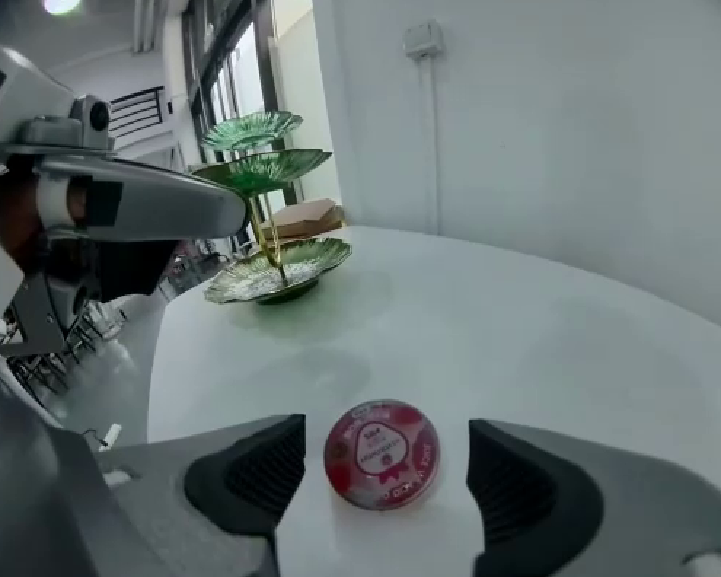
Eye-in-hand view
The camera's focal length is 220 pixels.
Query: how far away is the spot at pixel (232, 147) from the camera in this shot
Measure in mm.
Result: 308mm.
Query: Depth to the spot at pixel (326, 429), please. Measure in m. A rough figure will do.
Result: 0.15m.
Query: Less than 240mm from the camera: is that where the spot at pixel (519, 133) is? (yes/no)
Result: No.
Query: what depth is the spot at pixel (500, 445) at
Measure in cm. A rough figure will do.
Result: 5cm.
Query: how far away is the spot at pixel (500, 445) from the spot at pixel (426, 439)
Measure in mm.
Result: 64mm.
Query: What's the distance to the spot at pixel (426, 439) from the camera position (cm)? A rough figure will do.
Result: 10cm.
